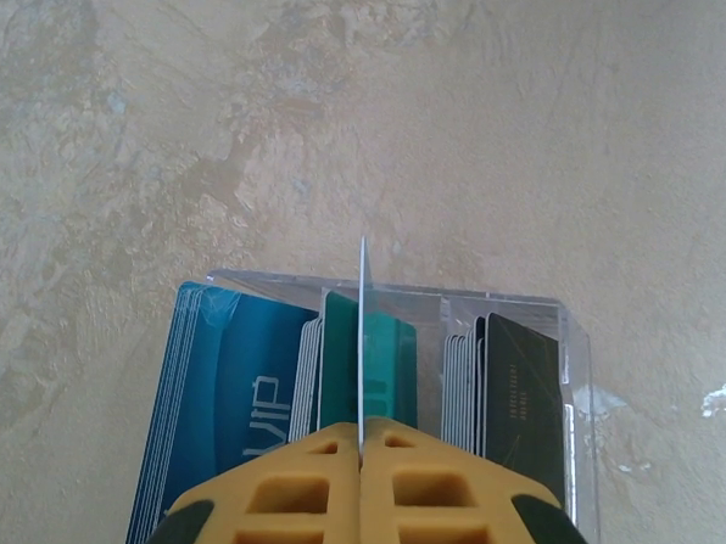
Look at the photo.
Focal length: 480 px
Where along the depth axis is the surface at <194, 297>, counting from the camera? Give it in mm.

123 millimeters.

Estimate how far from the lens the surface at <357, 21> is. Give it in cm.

The surface at <357, 21> sits about 23.4 centimeters away.

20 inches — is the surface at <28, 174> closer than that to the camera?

yes

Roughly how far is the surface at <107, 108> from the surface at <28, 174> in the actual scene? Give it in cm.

Roughly 5.3 centimeters.

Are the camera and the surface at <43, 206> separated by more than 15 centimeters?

yes

